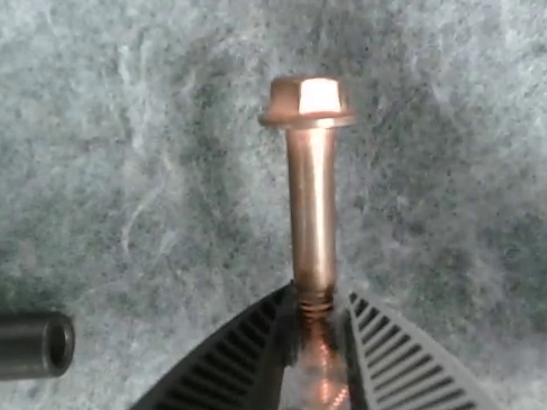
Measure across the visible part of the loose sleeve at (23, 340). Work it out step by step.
True span ≈ 1.8 cm
Endpoints: (22, 312), (25, 379)
Span in the image = sqrt((25 - 22)^2 + (379 - 312)^2) = 67 px
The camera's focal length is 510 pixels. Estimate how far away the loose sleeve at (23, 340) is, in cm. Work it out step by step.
Depth = focal length * true span / span in the image = 510 * 1.8 / 67 = 13.7 cm
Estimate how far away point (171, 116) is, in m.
0.143
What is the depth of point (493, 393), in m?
0.156
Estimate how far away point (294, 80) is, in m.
0.099
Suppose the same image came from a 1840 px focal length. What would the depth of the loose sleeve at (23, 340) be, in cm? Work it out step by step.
Depth = focal length * true span / span in the image = 1840 * 1.8 / 67 = 49.4 cm
